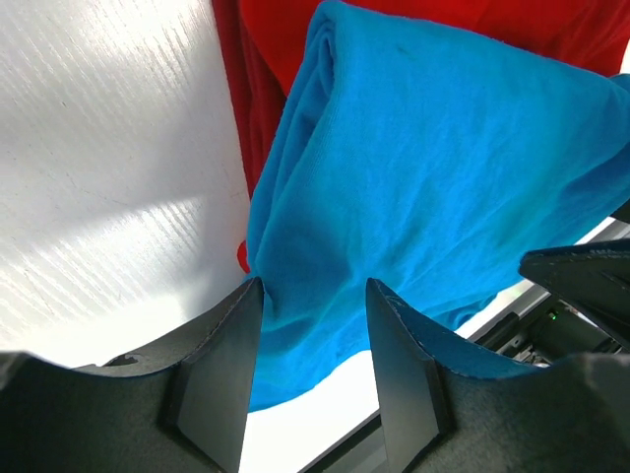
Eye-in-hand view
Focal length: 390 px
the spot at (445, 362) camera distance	0.07 m
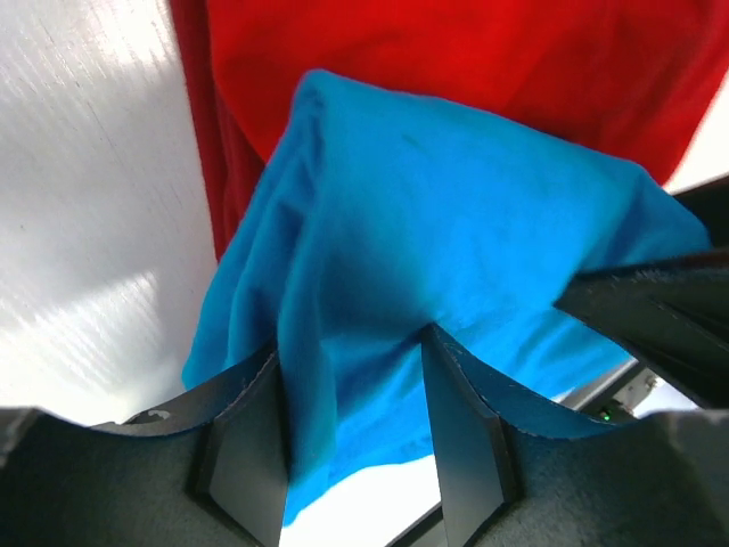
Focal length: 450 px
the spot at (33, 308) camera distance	0.14 m
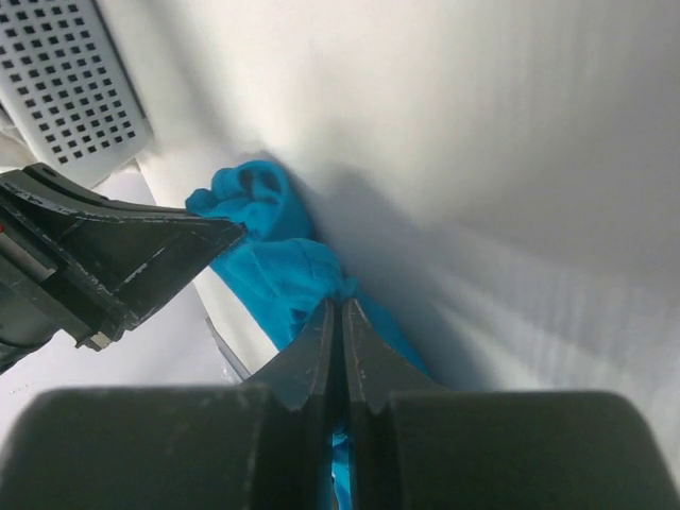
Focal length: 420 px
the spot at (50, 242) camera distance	0.21 m
